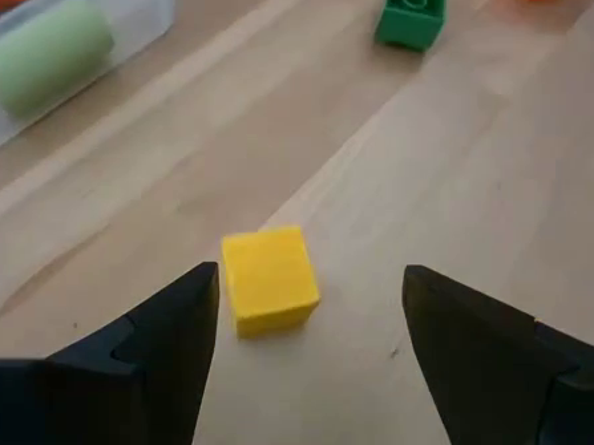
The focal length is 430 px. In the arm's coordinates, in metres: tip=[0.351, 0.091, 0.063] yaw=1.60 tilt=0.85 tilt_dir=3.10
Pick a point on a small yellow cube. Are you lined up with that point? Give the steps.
Small yellow cube: pixel (267, 279)
Where the gripper would land if lowered straight down: (279, 331)
Gap right in the image: about -0.006 m
Gap up in the image: about 0.014 m
Image right, in the arm's axes = (cos(yaw), sin(yaw)) = (cos(1.60), sin(1.60)) = (-0.029, 1.000)
Image up, in the arm's axes = (-sin(yaw), cos(yaw)) = (-1.000, -0.029)
Move = gap right * image right + gap up * image up = -0.006 * (-0.029, 1.000) + 0.014 * (-1.000, -0.029) = (-0.014, -0.006) m
New position = tip + move = (0.351, 0.091) + (-0.014, -0.006) = (0.337, 0.085) m
Length of the move = sqrt((-0.014)^2 + (-0.006)^2) = 0.015 m
Lined up (within 0.02 m)? 0.015 < 0.02, so yes
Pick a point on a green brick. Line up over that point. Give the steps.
Green brick: pixel (413, 11)
Where the gripper would land if lowered straight down: (279, 331)
Gap right in the image: about 0.073 m
Gap up in the image: about 0.165 m
Image right, in the arm's axes = (cos(yaw), sin(yaw)) = (cos(1.60), sin(1.60)) = (-0.029, 1.000)
Image up, in the arm's axes = (-sin(yaw), cos(yaw)) = (-1.000, -0.029)
Move = gap right * image right + gap up * image up = 0.073 * (-0.029, 1.000) + 0.165 * (-1.000, -0.029) = (-0.167, 0.068) m
New position = tip + move = (0.351, 0.091) + (-0.167, 0.068) = (0.184, 0.159) m
Length of the move = sqrt((-0.167)^2 + 0.068^2) = 0.180 m
Lined up to begin with (within 0.02 m)? 0.180 >= 0.02, so no
